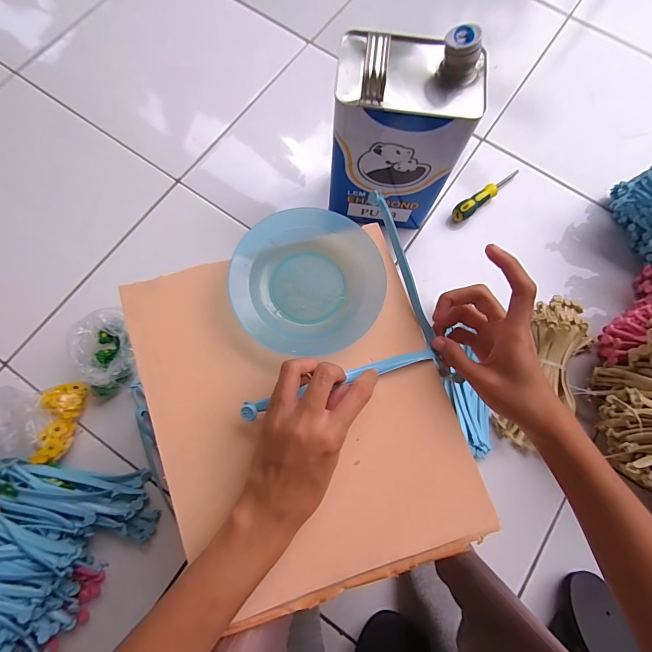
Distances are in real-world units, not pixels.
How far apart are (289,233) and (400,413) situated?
0.186 m

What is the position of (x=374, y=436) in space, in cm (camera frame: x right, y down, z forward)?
(4.1, 9.2, 29.4)

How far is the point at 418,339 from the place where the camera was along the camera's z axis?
31.2 cm

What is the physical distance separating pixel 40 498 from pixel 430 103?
66.2cm

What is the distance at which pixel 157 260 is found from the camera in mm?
576

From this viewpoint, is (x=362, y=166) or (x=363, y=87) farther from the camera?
(x=362, y=166)

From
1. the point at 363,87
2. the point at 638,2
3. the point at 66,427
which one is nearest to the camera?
the point at 363,87

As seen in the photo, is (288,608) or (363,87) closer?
(288,608)

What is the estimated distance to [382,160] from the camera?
0.457 metres

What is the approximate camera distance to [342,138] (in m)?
0.432

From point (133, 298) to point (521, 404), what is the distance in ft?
1.070

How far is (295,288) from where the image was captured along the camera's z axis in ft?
1.039

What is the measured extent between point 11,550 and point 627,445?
0.752 metres

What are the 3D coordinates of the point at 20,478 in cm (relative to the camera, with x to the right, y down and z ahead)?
(-38.2, 19.1, 43.9)

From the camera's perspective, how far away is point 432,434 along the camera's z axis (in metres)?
0.296

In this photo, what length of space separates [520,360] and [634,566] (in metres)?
0.163

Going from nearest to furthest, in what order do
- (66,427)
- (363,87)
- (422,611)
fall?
1. (363,87)
2. (422,611)
3. (66,427)

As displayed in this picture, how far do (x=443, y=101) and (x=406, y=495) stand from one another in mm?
408

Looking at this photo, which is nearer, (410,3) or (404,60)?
(404,60)

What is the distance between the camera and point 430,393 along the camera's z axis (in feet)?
0.993

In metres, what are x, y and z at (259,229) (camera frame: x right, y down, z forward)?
(-0.058, -0.084, 0.307)

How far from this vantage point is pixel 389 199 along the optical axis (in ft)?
1.725

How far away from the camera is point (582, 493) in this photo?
10.51 inches
